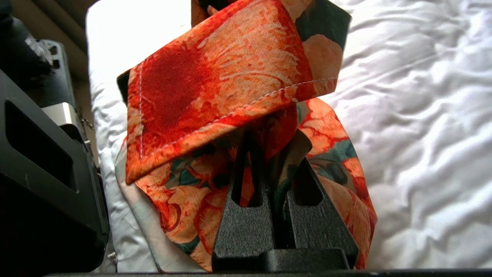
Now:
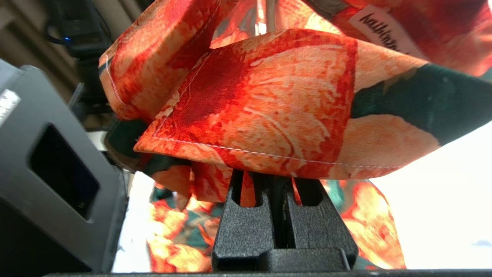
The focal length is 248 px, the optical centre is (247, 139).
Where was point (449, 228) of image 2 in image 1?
[370, 118]
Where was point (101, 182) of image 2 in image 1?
[71, 155]
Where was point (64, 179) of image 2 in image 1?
[35, 159]
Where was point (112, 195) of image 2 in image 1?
[84, 167]
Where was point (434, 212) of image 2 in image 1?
[360, 110]
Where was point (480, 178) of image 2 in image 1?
[384, 80]
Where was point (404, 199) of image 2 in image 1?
[339, 106]
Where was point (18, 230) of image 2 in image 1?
[26, 206]
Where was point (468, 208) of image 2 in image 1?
[380, 102]
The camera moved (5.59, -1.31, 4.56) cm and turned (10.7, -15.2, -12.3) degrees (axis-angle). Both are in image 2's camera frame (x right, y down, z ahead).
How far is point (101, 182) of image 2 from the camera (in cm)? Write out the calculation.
Same point in image 1: (71, 155)
Lens distortion: small
With the camera's turn undone = (71, 155) rotated by (-10.7, 15.2, 12.3) degrees = (150, 170)
Shift in x = 150 - 101 = 49 px
Pixels from centre = 150 - 247 = -97 px
Depth = (focal length * move right - pixels from centre * move ahead) / shift = (248 * 5.59 - (-97) * 4.56) / 49 = (1386.32 - (-442.32)) / 49 = 1828.64 / 49 = 37.3 cm
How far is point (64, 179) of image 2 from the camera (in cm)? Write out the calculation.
Same point in image 1: (35, 159)
Lens distortion: small
With the camera's turn undone = (35, 159) rotated by (-10.7, 15.2, 12.3) degrees = (123, 166)
Shift in x = 123 - 64 = 59 px
Pixels from centre = 123 - 247 = -124 px
Depth = (focal length * move right - pixels from centre * move ahead) / shift = (248 * 5.59 - (-124) * 4.56) / 59 = (1386.32 - (-565.44)) / 59 = 1951.76 / 59 = 33.1 cm
